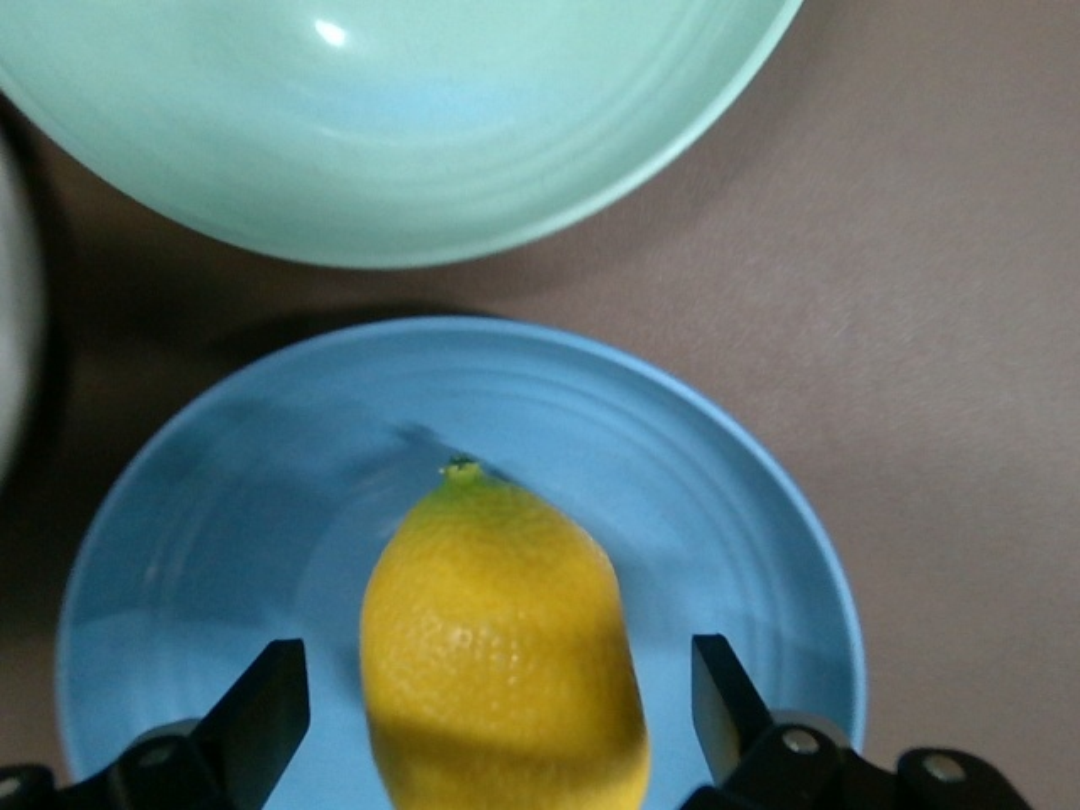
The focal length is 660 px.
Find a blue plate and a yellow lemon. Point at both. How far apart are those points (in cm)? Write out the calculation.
Blue plate: pixel (220, 539), depth ~ 15.9 cm
Yellow lemon: pixel (503, 650), depth ~ 12.2 cm
Difference across the image ~ 7.3 cm
Depth difference = 15.9 - 12.2 = 3.7 cm
Straight-line distance = sqrt(difference across the image**2 + depth difference**2) = sqrt(7.3**2 + 3.7**2) = 8.2 cm
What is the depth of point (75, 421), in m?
0.171
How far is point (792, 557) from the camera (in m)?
0.157
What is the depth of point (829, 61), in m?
0.154
